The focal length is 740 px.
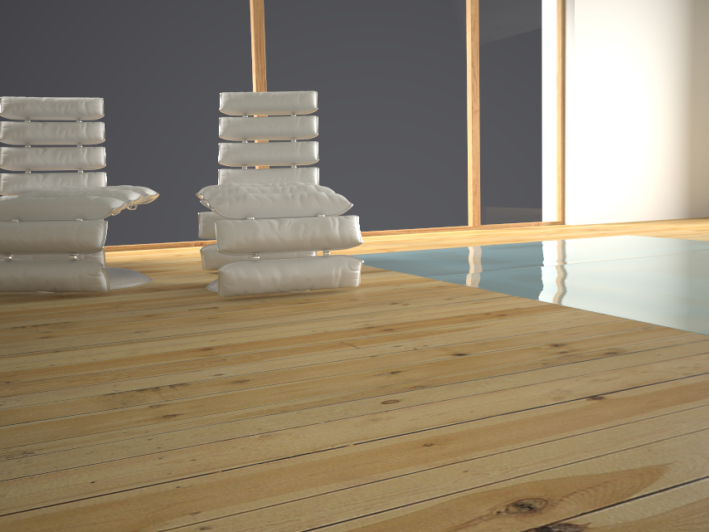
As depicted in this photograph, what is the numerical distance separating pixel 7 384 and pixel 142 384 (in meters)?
0.31

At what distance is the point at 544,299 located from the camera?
2.63 m

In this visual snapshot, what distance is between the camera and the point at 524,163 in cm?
642

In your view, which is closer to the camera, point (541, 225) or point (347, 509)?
point (347, 509)

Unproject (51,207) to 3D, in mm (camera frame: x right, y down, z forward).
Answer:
(-1241, -239, 3054)

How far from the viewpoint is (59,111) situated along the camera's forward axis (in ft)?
14.3

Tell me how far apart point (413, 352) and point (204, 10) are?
13.0ft

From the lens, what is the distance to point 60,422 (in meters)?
1.40

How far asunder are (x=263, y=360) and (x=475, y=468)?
0.83 m

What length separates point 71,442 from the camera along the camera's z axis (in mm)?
1288

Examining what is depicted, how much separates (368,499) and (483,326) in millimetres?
1214

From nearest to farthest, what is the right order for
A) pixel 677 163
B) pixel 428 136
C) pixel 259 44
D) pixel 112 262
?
pixel 112 262 → pixel 259 44 → pixel 428 136 → pixel 677 163

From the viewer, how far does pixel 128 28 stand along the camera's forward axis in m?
4.87

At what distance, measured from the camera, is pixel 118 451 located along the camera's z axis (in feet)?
4.06

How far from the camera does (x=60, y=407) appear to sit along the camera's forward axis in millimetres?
1491

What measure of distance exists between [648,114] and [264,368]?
20.1 feet

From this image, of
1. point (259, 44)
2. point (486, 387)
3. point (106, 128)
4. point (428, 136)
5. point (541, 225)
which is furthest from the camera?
point (541, 225)

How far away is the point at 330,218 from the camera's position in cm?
286

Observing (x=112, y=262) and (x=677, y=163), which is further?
(x=677, y=163)

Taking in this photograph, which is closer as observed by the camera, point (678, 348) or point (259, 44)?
point (678, 348)

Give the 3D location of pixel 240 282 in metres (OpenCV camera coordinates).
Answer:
(-0.42, 0.06, 2.74)

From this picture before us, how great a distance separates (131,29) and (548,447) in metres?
4.51

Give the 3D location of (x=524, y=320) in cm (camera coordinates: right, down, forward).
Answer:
(52, 17, 225)
